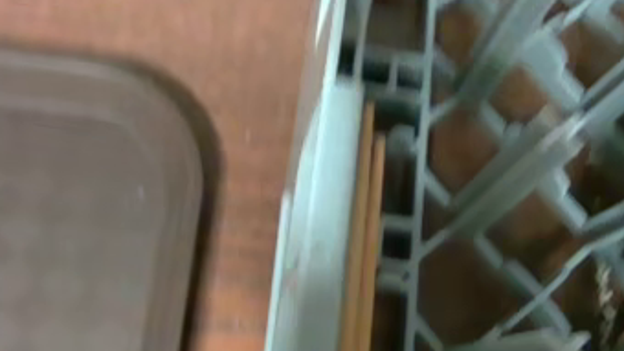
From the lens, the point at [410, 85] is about 236 millimetres away.
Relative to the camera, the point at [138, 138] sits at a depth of 230 millimetres.
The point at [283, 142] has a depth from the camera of 238 millimetres.
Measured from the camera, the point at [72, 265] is 212 millimetres away.
